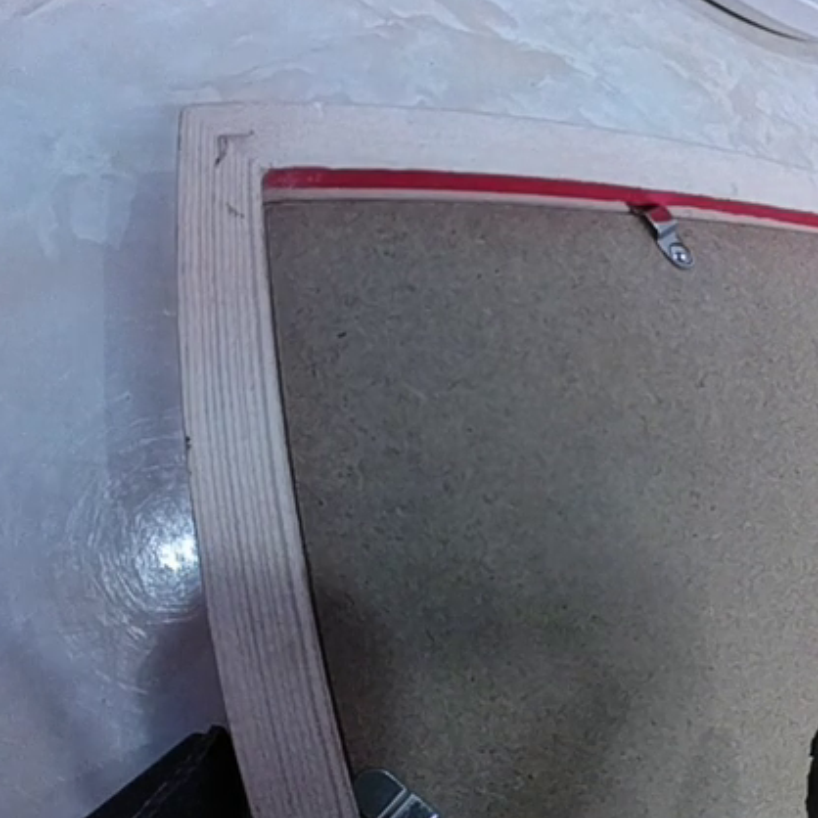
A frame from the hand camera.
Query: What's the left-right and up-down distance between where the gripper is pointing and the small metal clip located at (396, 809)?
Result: 1.9 centimetres left; 0.7 centimetres down
